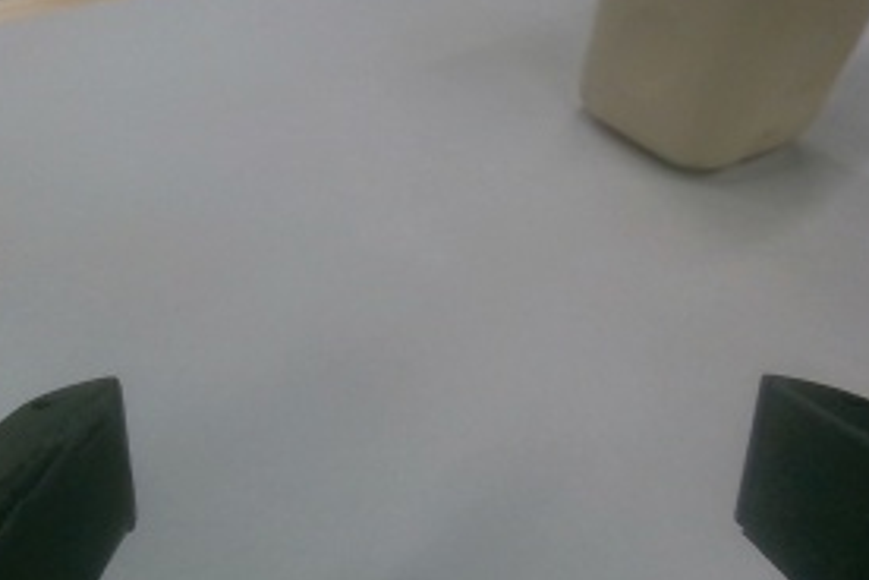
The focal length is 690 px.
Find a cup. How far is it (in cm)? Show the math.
Location: (722, 64)
Edge pixels: (584, 77), (835, 77)
Apparent size = 835 - 584 = 251 px
True size ≈ 9.6 cm
Depth = focal length * true size / apparent size = 690 * 9.6 / 251 = 26.4 cm
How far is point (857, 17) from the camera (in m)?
0.25
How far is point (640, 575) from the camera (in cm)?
16.2
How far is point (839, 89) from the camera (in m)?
0.34
